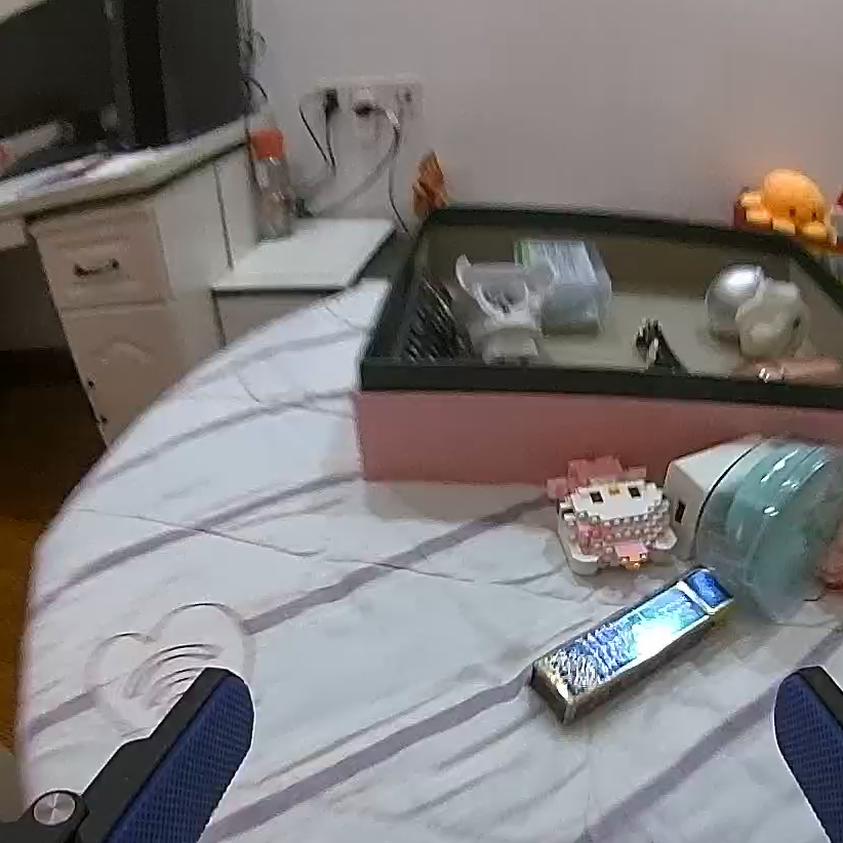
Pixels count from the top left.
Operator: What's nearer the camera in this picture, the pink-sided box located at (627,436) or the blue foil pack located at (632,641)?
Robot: the blue foil pack
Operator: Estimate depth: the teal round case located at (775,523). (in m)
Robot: approx. 0.206 m
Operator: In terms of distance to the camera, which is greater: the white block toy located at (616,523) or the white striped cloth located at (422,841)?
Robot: the white block toy
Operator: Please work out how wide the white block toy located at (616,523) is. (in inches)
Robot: approx. 1.8 in
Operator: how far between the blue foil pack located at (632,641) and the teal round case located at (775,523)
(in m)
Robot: approx. 0.065 m
